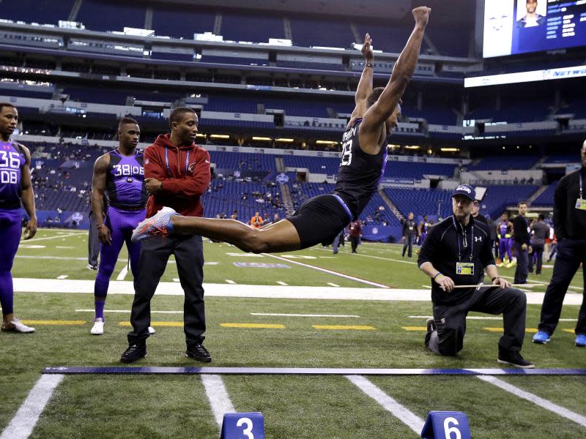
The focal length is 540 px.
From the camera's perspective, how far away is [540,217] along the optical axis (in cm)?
1482

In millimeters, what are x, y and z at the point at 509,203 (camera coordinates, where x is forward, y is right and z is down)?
(48028, 19557, -1490)

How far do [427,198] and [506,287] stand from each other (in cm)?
4683

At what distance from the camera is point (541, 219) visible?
14908 millimetres

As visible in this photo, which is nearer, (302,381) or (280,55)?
(302,381)

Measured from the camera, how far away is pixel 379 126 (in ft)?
13.8

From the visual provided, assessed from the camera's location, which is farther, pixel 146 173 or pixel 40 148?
pixel 40 148

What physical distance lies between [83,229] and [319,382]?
4332 cm

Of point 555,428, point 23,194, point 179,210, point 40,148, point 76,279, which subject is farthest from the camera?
point 40,148

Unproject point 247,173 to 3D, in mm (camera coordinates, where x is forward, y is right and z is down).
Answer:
(54454, -4511, -4606)

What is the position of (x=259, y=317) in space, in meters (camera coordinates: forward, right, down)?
(6.93, -0.42, 1.25)

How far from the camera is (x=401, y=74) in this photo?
423 centimetres

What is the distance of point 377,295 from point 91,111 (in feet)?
182

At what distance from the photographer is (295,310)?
25.0ft

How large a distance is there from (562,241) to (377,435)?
4.20m

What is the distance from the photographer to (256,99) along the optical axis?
2500 inches

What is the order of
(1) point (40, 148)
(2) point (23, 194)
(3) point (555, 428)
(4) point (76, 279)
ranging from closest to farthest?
(3) point (555, 428)
(2) point (23, 194)
(4) point (76, 279)
(1) point (40, 148)

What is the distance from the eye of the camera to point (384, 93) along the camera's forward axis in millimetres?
4083

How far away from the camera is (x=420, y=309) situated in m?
8.24

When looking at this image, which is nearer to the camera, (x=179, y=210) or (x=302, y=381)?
(x=302, y=381)

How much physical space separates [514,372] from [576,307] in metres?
5.38

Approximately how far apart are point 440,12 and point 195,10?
2934 centimetres

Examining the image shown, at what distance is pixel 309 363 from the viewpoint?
181 inches
